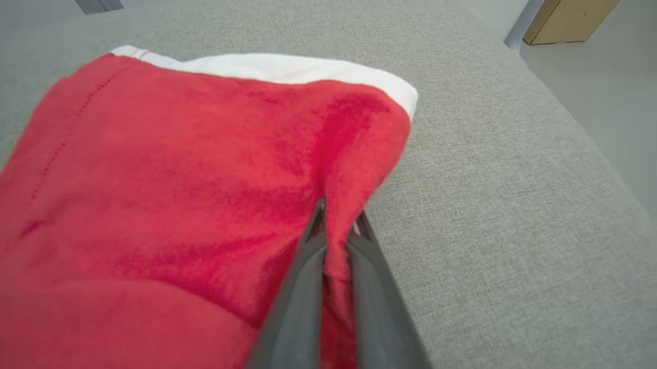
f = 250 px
I'd like the distance from the camera to the point at 517,29.
A) 682 millimetres B) 348 millimetres
A
Which is closest to the camera between the point at 426,84 and the point at 83,227?
A) the point at 426,84 B) the point at 83,227
B
Depth reading at the point at 445,18?
A) 376 millimetres B) 581 millimetres C) 243 millimetres D) 158 millimetres
C
The point at 426,84 to the point at 526,140, how far?
A) 201 millimetres B) 50 millimetres C) 79 millimetres D) 126 millimetres
C
Is the point at 218,49 less than 130 millimetres away from where the picture was taken?
A) No B) Yes
A
Which is farther away in this picture, the point at 480,238 or the point at 526,140?
A) the point at 480,238 B) the point at 526,140
B
